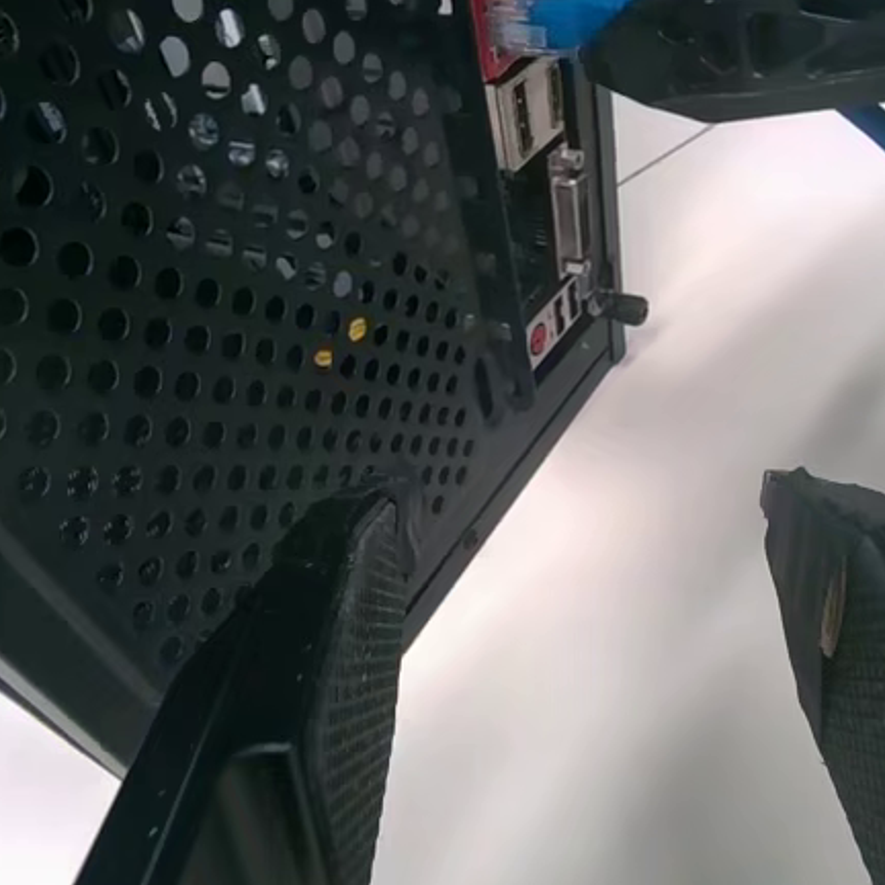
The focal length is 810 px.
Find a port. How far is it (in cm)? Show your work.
Position in the image: (523, 121)
Edges: (519, 66), (534, 157)
Span in pixels = √((534 - 519)² + (157 - 66)²) = 92 px
Real span ≈ 2.1 cm
Distance = focal length · real span / span in pixels = 810 · 2.1 / 92 = 18.5 cm
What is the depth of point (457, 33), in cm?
15.7
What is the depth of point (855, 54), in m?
0.12
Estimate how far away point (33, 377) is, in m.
0.10
